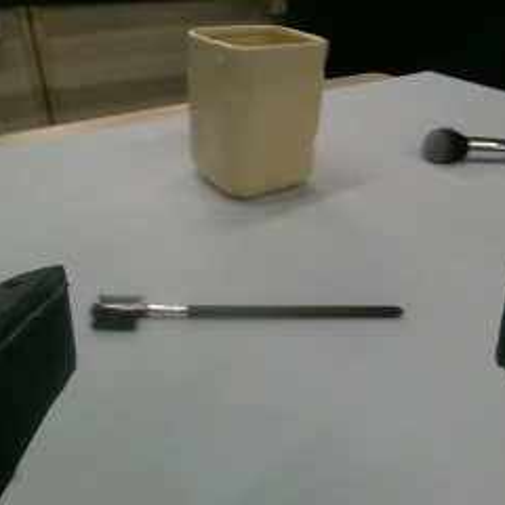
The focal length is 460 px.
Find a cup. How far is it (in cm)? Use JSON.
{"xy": [257, 62], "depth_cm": 28.6}
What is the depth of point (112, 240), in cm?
29.7
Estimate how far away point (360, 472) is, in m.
0.17
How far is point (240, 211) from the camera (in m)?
0.33
